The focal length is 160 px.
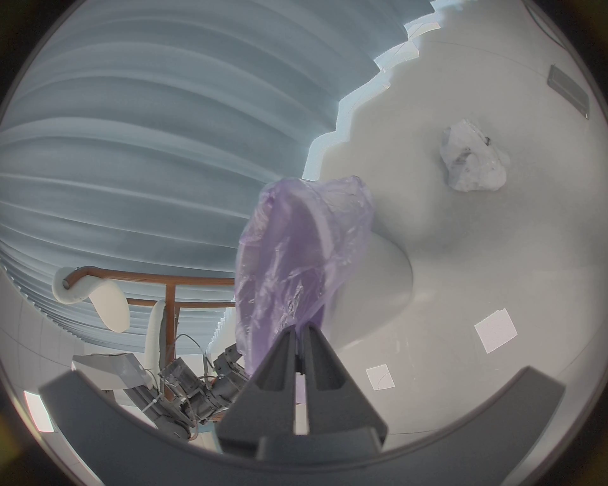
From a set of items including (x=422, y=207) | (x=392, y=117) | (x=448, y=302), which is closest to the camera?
(x=448, y=302)

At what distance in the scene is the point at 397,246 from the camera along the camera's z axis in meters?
0.29

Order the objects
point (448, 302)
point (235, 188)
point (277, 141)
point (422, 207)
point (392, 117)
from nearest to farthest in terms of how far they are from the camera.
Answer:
point (448, 302) < point (422, 207) < point (392, 117) < point (277, 141) < point (235, 188)

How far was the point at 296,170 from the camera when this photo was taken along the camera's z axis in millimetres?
517

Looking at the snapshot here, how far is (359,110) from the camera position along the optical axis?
0.39m

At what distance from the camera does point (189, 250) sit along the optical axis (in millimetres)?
661

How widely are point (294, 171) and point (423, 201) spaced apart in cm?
39.1

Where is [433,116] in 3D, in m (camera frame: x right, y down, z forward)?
(0.277, -0.269, 0.237)

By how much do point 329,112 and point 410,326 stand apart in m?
0.59

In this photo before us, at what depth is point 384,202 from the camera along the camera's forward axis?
1.074 ft

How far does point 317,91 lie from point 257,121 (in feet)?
0.66

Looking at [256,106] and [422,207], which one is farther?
[256,106]

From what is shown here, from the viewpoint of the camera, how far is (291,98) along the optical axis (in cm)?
35.2

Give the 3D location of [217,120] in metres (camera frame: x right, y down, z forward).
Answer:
(-0.235, -0.336, 0.357)

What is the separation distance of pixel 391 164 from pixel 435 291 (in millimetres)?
273

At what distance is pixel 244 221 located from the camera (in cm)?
66.4

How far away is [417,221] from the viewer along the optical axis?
0.27 m

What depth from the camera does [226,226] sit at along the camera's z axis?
2.043ft

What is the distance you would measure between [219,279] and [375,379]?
50.4 cm

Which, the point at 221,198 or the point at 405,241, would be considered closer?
the point at 405,241

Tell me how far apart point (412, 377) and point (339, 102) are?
29.38 inches

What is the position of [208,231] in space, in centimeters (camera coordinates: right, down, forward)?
(-37.0, -4.5, 59.0)

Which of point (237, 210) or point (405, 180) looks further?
point (237, 210)
